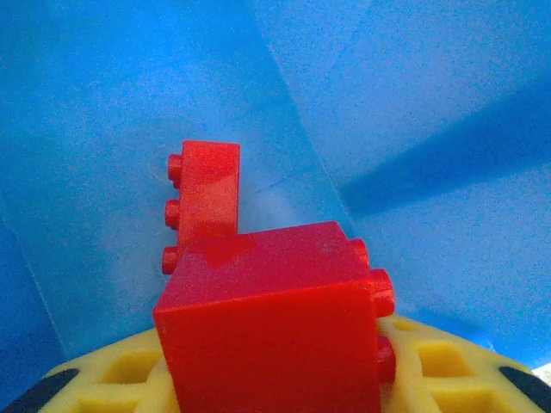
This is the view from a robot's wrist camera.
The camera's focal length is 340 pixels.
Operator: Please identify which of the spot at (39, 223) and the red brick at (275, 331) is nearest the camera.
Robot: The red brick at (275, 331)
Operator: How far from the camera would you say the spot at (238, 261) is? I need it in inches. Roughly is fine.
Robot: Around 3 in
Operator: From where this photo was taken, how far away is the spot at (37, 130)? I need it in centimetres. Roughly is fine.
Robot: Around 13 cm
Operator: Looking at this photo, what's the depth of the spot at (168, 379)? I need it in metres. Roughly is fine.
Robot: Around 0.06 m
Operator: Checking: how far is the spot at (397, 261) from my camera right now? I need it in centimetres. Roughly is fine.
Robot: Around 12 cm
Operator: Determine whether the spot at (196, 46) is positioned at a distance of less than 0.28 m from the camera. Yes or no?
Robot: Yes
